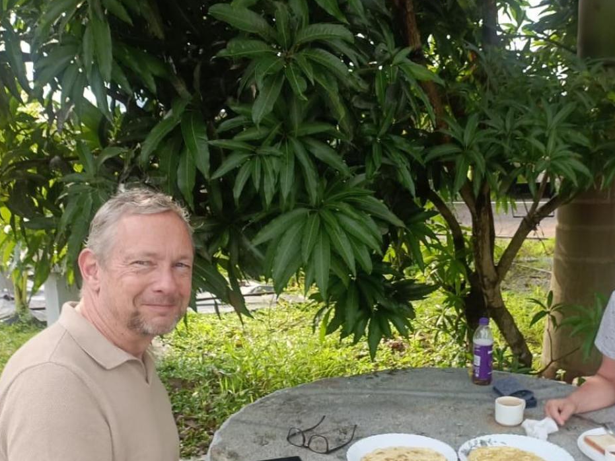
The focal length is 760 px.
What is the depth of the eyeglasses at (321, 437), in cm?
210.7
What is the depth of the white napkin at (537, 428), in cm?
213.1
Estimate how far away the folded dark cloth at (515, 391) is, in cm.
247.1
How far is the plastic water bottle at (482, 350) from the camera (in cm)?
254.3
